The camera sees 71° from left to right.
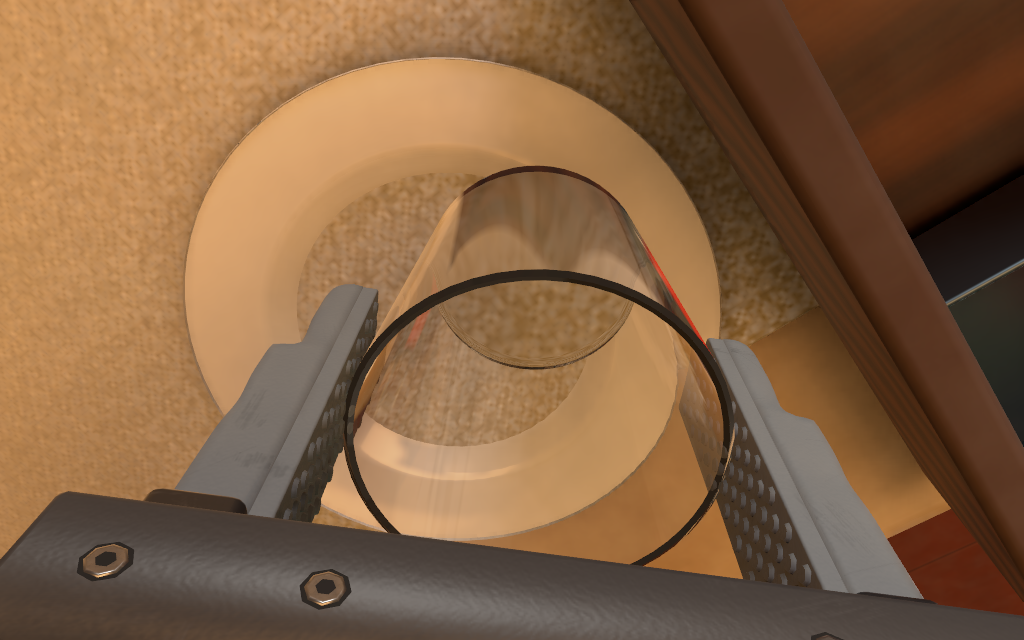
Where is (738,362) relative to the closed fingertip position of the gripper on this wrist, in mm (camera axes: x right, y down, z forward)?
(42, 2, -14)

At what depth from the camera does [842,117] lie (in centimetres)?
18.3

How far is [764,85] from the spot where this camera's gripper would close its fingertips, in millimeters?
88

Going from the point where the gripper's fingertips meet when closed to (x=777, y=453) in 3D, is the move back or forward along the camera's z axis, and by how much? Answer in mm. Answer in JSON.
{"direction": "back", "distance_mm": 40}

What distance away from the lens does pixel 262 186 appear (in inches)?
12.61

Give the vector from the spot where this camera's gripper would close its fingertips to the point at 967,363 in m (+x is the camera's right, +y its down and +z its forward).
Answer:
(0.128, 0.006, 0.047)

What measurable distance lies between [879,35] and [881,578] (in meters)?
0.256

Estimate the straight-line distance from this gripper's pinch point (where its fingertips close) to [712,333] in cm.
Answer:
20.2

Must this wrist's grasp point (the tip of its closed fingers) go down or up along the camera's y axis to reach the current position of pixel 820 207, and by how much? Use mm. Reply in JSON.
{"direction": "up", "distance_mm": 37}

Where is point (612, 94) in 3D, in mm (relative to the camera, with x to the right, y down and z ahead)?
(43, -97, 309)

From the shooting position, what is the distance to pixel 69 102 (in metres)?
0.317

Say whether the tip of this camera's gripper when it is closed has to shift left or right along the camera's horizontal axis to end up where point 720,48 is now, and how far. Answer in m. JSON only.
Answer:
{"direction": "right", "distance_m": 0.045}

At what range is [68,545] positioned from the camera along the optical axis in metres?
0.069

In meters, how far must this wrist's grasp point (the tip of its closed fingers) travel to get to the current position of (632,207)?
0.173

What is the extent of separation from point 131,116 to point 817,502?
32.2cm

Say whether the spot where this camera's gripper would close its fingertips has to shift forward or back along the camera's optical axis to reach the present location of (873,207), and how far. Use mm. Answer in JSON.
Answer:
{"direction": "forward", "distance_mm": 26}

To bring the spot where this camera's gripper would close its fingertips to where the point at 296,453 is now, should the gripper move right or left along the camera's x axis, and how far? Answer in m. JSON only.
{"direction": "left", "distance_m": 0.038}

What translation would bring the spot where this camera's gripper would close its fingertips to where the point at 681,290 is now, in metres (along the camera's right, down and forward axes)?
(0.074, -0.021, 0.172)

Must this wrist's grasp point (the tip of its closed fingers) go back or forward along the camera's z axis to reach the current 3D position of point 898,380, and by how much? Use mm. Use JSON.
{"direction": "forward", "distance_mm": 71}

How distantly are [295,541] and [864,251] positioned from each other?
0.577 ft
